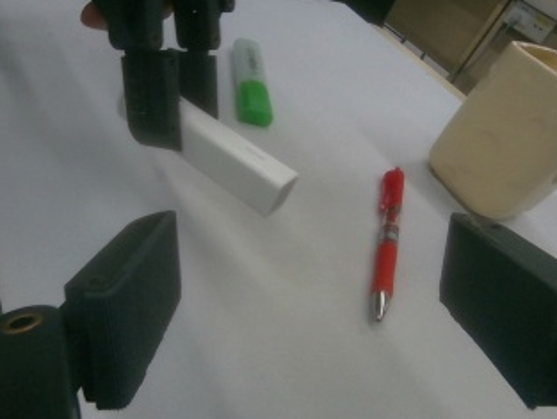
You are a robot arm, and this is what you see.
Estimate the distance between the camera and the spot at pixel x=531, y=289. Use m. -> It's roughly 0.073 m from the lens.
How do the spot at pixel x=314, y=86 and the spot at pixel x=157, y=277 compare, which is closer to the camera? -> The spot at pixel x=157, y=277 is the nearer one.
Next: the spot at pixel x=515, y=303 or the spot at pixel x=56, y=225, which is closer to the camera? -> The spot at pixel x=515, y=303 is the nearer one.
Let me know the depth of the spot at pixel x=379, y=382. Use m. -> The depth is 0.182 m.
What's the z-distance of the spot at pixel x=111, y=373 from the camera? Use m. -> Depth: 0.067 m.
How far are the spot at pixel x=515, y=303 and the spot at pixel x=111, y=373 from each other? Use m. -> About 0.077 m.
Judging from the image, how far is the spot at pixel x=314, y=86 from the spot at pixel x=531, y=289? Use m. -> Somewhere around 0.326 m.
Quick check: how far is the spot at pixel x=379, y=382 from the spot at pixel x=56, y=225? Use m. -> I get 0.168 m.
